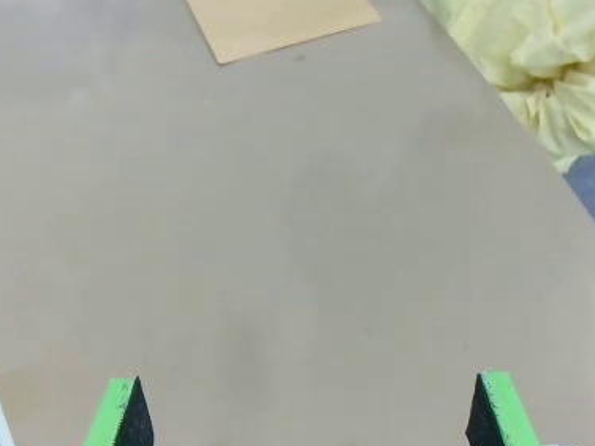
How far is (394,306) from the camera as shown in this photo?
0.500 metres

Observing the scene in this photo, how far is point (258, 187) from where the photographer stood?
0.547 metres

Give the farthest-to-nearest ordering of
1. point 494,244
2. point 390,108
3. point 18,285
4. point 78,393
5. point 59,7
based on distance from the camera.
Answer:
point 59,7
point 390,108
point 494,244
point 18,285
point 78,393

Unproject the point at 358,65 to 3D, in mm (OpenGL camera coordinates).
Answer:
(68, 176, -626)

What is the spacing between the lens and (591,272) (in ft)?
1.729

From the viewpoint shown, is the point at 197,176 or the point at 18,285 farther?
the point at 197,176

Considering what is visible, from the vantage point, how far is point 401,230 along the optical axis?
535 mm

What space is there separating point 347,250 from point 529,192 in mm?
208

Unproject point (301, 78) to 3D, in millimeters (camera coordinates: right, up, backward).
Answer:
(4, 157, -611)

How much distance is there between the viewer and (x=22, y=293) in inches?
18.96

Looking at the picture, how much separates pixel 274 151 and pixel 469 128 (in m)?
0.212

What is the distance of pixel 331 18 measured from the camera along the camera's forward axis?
658 mm

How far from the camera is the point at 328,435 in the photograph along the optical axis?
1.461 feet

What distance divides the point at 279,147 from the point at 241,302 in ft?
0.542

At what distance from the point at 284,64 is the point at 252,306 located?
0.279 meters

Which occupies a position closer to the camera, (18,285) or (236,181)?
(18,285)

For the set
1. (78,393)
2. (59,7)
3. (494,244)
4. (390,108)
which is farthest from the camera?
(59,7)

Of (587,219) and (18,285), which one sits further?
(587,219)

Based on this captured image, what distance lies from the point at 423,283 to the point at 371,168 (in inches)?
5.04

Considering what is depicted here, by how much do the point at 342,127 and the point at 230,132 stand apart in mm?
115

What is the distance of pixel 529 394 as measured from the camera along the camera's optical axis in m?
0.468

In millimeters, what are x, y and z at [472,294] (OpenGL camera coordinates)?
(160, -66, -509)

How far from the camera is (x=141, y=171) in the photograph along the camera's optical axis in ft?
1.794
